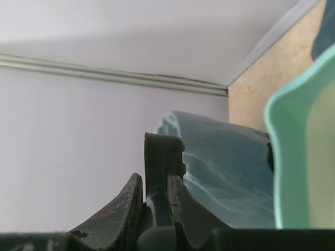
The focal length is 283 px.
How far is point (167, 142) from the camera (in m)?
0.189
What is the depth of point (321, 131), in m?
0.419
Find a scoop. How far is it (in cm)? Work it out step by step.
Location: (164, 162)
Edges: (145, 164), (184, 163)
Apparent size = sqrt((184 - 145)**2 + (164 - 163)**2) = 39 px
Actual size ~ 2.6 cm
Depth = focal length * actual size / apparent size = 283 * 2.6 / 39 = 18.9 cm
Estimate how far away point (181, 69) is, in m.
0.884
